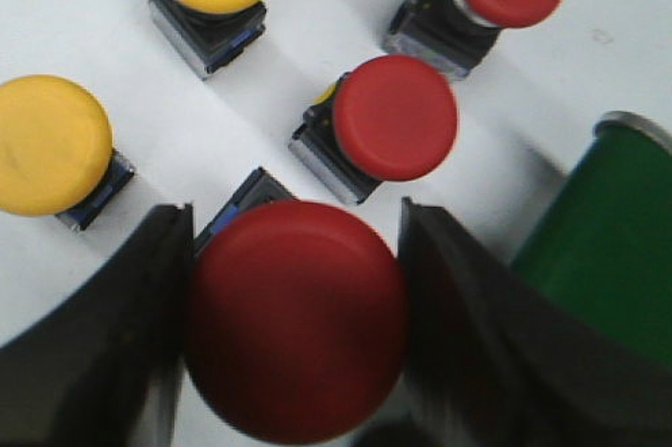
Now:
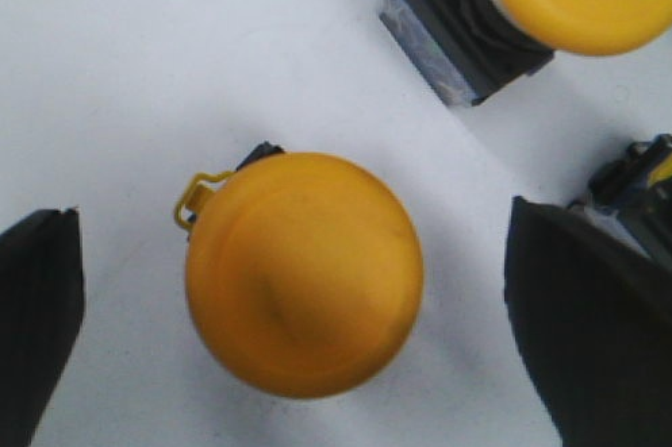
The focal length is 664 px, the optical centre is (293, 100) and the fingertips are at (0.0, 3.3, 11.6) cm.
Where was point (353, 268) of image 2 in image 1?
[62, 136]
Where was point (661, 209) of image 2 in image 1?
[312, 124]
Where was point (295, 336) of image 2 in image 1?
[25, 175]
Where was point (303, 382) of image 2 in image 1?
[31, 202]
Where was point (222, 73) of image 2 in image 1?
[34, 66]
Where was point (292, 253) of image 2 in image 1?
[24, 129]
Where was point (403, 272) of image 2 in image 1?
[94, 137]
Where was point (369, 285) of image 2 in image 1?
[71, 144]
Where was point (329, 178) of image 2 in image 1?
[49, 86]
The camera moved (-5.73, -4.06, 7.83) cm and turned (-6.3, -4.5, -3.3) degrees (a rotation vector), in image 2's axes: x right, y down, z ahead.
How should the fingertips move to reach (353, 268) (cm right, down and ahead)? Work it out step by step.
Match in image 1: (62, 136)
Lens distortion: small
Corrected for the turn = (62, 136) rotated by (6.3, 4.5, 3.3) degrees = (119, 51)
Parallax in x = 119 - 353 = -234 px
Pixels from centre = 119 - 293 = -174 px
Depth = (focal length * move right - pixels from centre * move ahead) / parallax = (664 * (-5.73) - (-174) * 7.83) / (-234) = (-3804.72 - (-1362.42)) / (-234) = -2442.3 / (-234) = 10.4 cm
Right of the camera = (x - centre x) * depth / focal length = (353 - 293) * 10.4 / 664 = 0.9 cm
Down from the camera = (y - centre y) * depth / focal length = (268 - 100) * 10.4 / 664 = 2.6 cm
From the fingertips = (right, down, depth) - fingertips = (0.9, 2.6, 10.4) - (0.0, 3.3, 11.6) = (0.9, -0.7, -1.2) cm
Would the fingertips close on that exact spot? maybe
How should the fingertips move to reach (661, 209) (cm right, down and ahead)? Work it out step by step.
Match in image 1: (312, 124)
Lens distortion: small
Corrected for the turn = (312, 124) rotated by (6.3, 4.5, 3.3) degrees = (365, 53)
Parallax in x = 365 - 661 = -296 px
Pixels from centre = 365 - 293 = 72 px
Depth = (focal length * move right - pixels from centre * move ahead) / parallax = (664 * (-5.73) - 72 * 7.83) / (-296) = (-3804.72 - 563.76) / (-296) = -4368.48 / (-296) = 14.8 cm
Right of the camera = (x - centre x) * depth / focal length = (661 - 293) * 14.8 / 664 = 8.2 cm
Down from the camera = (y - centre y) * depth / focal length = (209 - 100) * 14.8 / 664 = 2.4 cm
From the fingertips = (right, down, depth) - fingertips = (8.2, 2.4, 14.8) - (0.0, 3.3, 11.6) = (8.2, -0.9, 3.2) cm
Would the fingertips close on that exact spot? no
